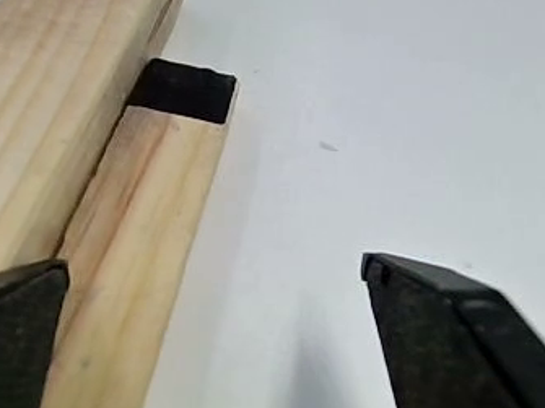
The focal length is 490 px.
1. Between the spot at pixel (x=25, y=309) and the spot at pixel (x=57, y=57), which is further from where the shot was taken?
spot at pixel (x=57, y=57)
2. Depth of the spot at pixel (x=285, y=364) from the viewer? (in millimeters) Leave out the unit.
122
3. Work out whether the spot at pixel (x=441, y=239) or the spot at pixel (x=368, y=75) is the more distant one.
spot at pixel (x=368, y=75)
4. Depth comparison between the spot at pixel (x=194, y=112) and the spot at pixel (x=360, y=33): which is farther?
spot at pixel (x=360, y=33)
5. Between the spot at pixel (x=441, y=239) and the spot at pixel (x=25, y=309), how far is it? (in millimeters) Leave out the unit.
118
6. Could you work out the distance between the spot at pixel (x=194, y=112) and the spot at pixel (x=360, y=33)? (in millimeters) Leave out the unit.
82
